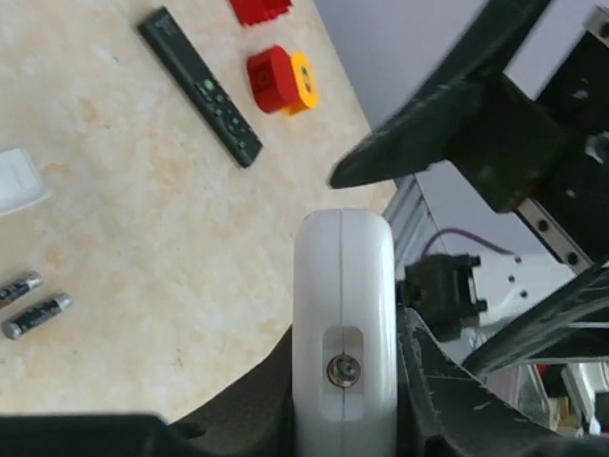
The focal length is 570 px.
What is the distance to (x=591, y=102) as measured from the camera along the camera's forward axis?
22.9cm

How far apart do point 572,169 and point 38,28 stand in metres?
0.36

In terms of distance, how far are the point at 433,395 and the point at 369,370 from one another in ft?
0.04

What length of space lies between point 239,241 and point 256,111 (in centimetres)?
15.0

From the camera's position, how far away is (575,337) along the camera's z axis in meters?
0.21

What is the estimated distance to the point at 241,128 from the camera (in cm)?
54.7

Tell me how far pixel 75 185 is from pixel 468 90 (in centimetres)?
28.3

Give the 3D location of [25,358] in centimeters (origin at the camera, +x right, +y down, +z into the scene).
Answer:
(-16.3, 7.7, 34.9)

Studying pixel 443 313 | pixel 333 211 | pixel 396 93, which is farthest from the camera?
pixel 396 93

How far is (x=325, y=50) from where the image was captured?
75.4cm

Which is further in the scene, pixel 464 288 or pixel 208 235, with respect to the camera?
pixel 464 288

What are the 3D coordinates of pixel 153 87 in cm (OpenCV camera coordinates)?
(-12.2, -11.5, 48.6)

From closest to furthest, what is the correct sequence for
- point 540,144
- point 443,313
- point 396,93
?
point 540,144 < point 443,313 < point 396,93

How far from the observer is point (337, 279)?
0.09 metres

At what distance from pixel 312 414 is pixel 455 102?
0.17 metres

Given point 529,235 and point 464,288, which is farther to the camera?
point 529,235

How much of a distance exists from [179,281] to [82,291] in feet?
0.28

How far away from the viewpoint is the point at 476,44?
0.22 m

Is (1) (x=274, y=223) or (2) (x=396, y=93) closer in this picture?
(1) (x=274, y=223)

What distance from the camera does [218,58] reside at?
566mm

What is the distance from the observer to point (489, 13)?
8.75 inches

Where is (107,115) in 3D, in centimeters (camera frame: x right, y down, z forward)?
(-14.4, -8.3, 44.0)

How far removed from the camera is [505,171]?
251 millimetres
